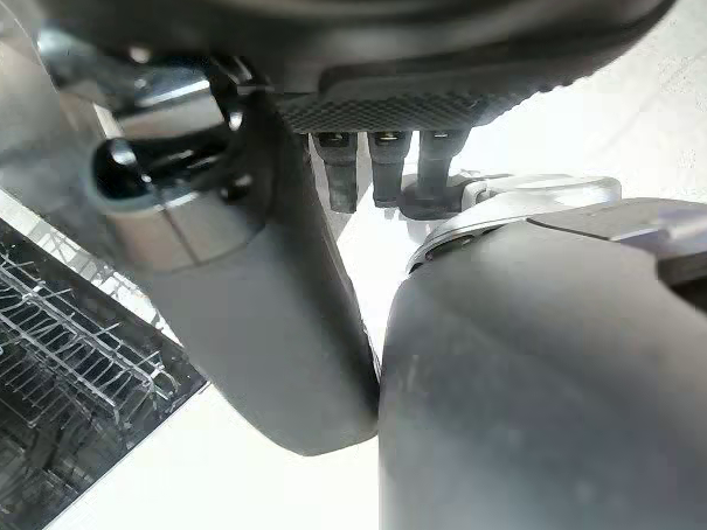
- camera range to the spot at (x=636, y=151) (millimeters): 604
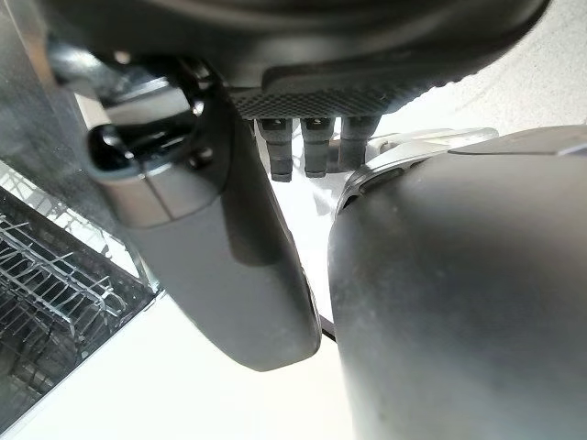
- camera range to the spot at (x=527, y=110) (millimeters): 615
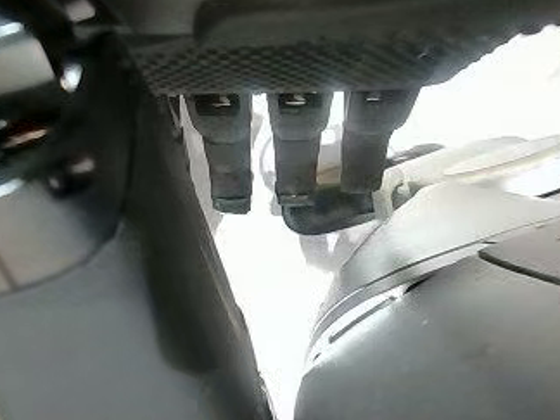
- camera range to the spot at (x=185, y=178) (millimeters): 61
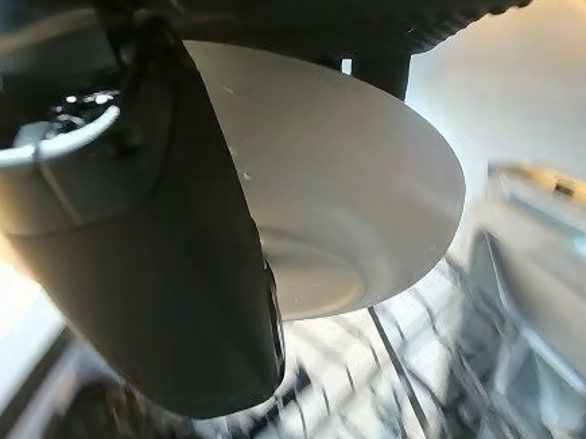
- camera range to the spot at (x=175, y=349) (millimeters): 69
